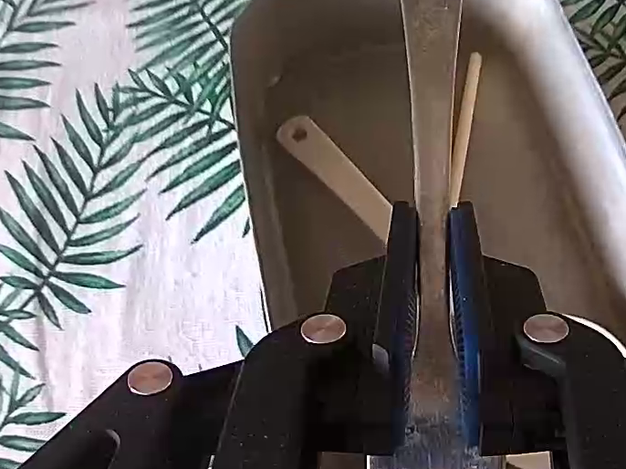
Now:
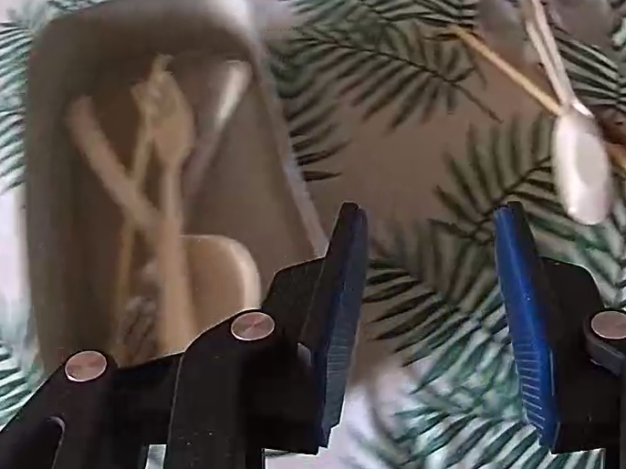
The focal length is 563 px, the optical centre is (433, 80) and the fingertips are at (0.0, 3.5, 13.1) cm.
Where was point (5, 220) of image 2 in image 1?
[171, 257]
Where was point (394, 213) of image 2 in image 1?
out of view
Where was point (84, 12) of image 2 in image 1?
out of view
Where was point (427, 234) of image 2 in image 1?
out of view
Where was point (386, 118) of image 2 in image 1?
out of view
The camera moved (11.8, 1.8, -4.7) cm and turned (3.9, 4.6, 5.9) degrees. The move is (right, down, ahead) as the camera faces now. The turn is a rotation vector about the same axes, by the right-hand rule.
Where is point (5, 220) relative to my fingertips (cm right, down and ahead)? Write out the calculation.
Same point in image 1: (171, 257)
Lens distortion: too large to triangulate
Depth by eye ≈ 22.6 cm
Right of the camera ≈ -22.6 cm
Down from the camera ≈ 7.4 cm
From the fingertips = (right, down, depth) - fingertips = (-22.6, 7.4, 22.6) - (0.0, 3.5, 13.1) = (-22.6, 3.9, 9.5) cm
If I closed now, would that point be between the fingertips? no
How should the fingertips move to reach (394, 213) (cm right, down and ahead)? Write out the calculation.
Same point in image 1: out of view, so can't triangulate
Depth by eye ≈ 26.3 cm
Right of the camera ≈ -1.8 cm
Down from the camera ≈ 6.4 cm
From the fingertips = (right, down, depth) - fingertips = (-1.8, 6.4, 26.3) - (0.0, 3.5, 13.1) = (-1.8, 2.9, 13.2) cm
If I closed now, would that point be between the fingertips? no
